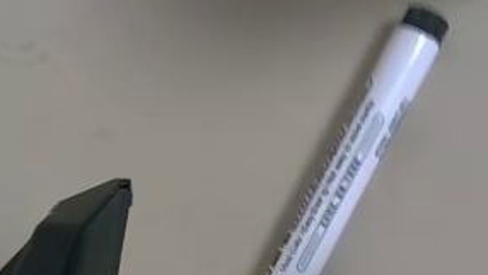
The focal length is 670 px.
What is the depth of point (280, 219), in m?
0.196
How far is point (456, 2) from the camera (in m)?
0.195
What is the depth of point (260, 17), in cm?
20.5
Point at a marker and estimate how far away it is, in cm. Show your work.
Pixel: (408, 57)
Edges: (313, 183), (356, 205)
Size in pixels = √((356 − 313)² + (205 − 183)²) = 48 px
Real size ≈ 1.3 cm
Depth = focal length × real size / size in pixels = 670 × 1.3 / 48 = 18.1 cm
